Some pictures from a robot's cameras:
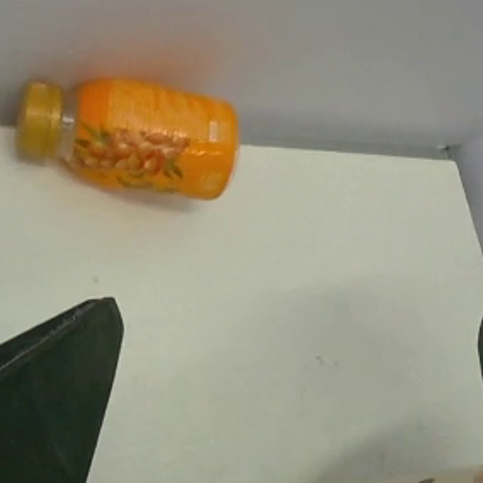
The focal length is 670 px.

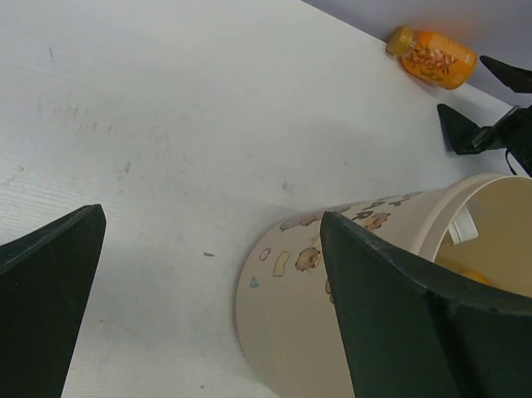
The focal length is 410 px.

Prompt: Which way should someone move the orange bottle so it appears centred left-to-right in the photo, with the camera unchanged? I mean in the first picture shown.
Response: Right

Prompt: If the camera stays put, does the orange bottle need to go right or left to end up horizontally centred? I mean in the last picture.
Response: Left

